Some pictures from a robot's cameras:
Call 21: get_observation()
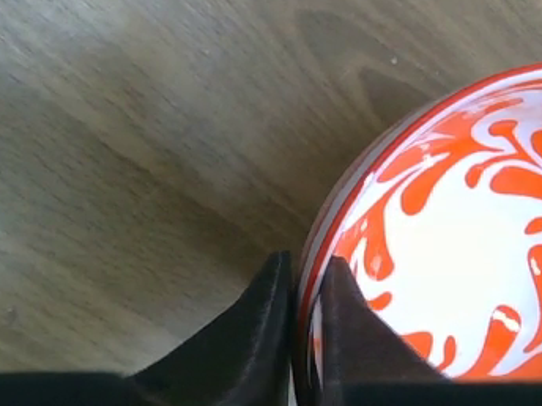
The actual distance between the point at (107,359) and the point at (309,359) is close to 7.1 centimeters.
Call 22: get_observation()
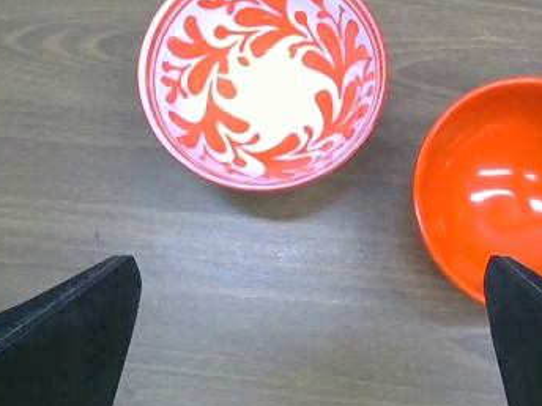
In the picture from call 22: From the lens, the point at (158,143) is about 34.3 centimeters away.
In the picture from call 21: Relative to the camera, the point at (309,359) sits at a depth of 11.9 centimeters.
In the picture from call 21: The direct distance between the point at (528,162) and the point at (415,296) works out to 4.9 centimeters.
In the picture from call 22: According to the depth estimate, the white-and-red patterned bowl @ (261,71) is 32.9 centimeters from the camera.
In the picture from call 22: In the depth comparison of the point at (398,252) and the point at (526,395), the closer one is the point at (526,395).
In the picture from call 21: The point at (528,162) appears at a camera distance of 15.9 centimeters.
